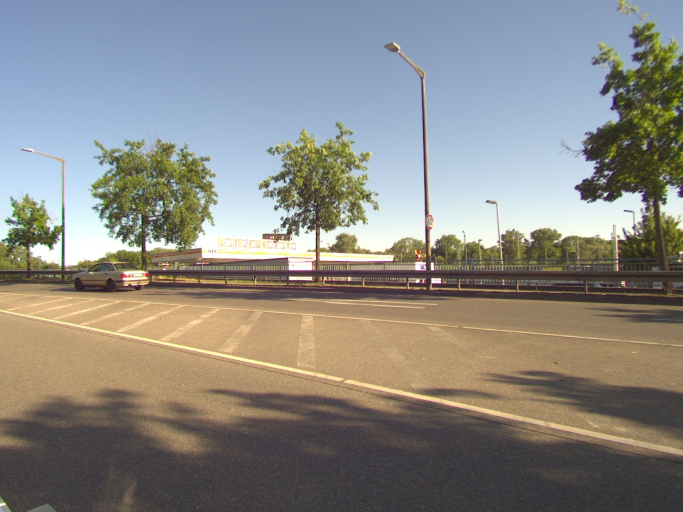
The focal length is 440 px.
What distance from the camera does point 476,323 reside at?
31.4 ft

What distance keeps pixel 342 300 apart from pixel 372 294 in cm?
239

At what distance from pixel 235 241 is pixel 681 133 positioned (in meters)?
33.4

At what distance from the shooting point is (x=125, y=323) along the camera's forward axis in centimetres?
999

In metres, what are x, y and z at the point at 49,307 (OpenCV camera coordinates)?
(-9.64, 1.65, 13.68)

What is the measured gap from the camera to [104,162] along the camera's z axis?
81.1ft

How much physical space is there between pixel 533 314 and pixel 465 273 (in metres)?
5.10

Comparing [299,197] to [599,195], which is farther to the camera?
[299,197]

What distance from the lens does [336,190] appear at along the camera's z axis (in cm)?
1892

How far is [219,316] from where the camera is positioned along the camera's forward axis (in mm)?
10920

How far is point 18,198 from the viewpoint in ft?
101

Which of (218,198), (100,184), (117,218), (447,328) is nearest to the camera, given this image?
(447,328)

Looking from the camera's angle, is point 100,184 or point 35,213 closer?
point 100,184

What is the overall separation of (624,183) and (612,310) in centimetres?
549

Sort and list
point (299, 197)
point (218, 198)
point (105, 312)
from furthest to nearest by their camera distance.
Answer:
point (218, 198) → point (299, 197) → point (105, 312)

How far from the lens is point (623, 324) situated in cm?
929

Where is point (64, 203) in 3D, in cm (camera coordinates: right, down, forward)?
(-1951, -363, 2914)

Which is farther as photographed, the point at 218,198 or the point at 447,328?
the point at 218,198

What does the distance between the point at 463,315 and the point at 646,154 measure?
767 centimetres

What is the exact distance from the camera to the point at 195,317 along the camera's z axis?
10880 millimetres

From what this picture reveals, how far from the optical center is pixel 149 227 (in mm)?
26430

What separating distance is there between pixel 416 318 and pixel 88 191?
21157 mm

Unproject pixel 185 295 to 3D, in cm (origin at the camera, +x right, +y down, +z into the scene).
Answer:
(-671, 166, 1821)
